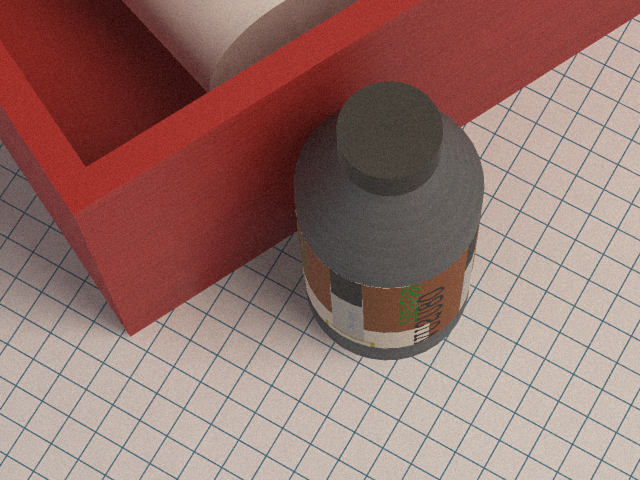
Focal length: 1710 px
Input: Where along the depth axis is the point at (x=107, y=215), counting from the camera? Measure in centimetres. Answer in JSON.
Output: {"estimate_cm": 50.4}
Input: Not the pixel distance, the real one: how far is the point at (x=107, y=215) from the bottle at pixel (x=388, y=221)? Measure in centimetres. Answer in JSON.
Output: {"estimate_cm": 8.3}
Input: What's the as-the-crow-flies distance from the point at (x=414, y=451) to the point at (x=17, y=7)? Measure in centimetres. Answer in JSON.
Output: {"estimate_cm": 22.5}
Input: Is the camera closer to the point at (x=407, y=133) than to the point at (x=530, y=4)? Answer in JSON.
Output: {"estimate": true}
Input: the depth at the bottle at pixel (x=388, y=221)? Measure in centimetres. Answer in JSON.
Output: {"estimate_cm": 49.7}
